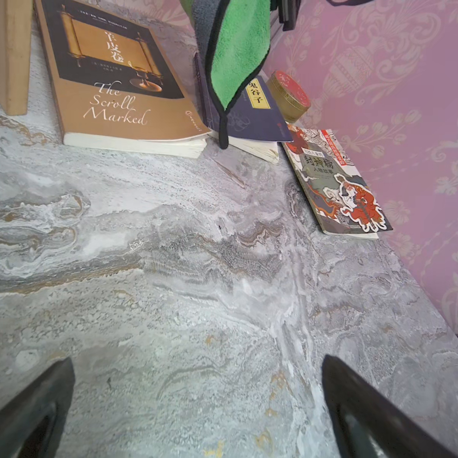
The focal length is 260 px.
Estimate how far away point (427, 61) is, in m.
0.455
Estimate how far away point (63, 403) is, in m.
0.090
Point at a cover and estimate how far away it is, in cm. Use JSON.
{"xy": [347, 208], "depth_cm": 43.0}
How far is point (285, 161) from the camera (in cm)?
42.6
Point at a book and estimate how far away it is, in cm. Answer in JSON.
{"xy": [125, 107], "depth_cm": 25.9}
